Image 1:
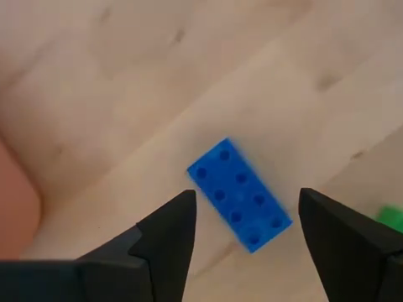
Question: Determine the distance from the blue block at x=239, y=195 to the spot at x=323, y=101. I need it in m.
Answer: 0.081 m.

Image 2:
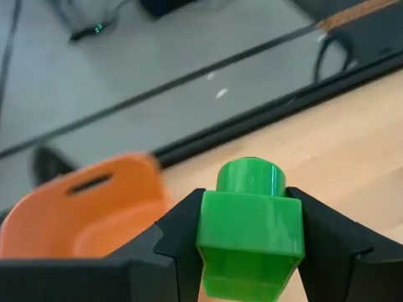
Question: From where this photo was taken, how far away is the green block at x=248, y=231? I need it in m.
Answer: 0.076 m.

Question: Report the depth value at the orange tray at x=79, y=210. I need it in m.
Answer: 0.284 m.

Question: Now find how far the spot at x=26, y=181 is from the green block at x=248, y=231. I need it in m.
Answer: 1.714 m.

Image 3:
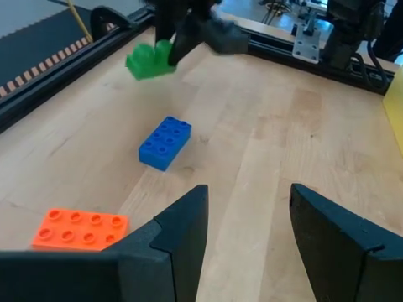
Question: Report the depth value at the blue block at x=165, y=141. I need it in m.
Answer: 0.296 m.

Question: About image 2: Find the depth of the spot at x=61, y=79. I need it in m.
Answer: 1.956 m.

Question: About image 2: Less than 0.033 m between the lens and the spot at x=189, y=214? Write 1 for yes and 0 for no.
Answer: 0

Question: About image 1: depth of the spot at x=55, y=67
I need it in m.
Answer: 0.188 m.

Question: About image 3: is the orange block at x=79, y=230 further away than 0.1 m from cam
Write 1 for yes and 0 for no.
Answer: 1

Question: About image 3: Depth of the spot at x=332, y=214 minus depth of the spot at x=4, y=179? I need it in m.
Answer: -0.190 m.

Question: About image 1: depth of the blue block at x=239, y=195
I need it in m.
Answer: 0.151 m.

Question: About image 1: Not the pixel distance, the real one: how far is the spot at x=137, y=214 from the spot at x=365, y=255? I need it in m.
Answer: 0.152 m.

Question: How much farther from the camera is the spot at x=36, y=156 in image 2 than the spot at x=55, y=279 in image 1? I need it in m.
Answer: 0.305 m.

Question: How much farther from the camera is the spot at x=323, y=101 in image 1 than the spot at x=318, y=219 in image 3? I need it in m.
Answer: 0.091 m.

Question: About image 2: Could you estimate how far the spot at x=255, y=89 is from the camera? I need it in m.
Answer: 1.487 m.

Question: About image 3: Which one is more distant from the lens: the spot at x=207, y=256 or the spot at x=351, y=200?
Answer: The spot at x=351, y=200.

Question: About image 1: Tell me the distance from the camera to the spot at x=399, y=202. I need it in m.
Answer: 0.164 m.

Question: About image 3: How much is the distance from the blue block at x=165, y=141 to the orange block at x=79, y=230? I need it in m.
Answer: 0.119 m.

